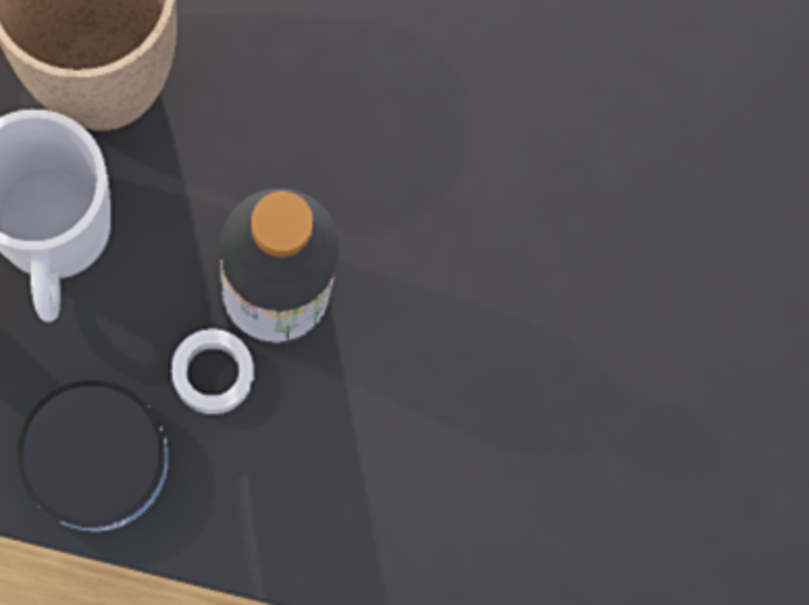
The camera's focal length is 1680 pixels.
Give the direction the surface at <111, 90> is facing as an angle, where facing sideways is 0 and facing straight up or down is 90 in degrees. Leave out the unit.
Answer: 1
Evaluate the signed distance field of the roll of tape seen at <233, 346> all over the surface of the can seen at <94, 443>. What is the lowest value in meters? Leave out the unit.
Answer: 0.02
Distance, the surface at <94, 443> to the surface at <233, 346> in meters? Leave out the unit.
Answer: 0.10
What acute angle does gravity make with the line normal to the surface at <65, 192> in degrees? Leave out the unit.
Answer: 0
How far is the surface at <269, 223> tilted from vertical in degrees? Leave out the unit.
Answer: 90
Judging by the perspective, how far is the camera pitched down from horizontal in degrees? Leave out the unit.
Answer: 77
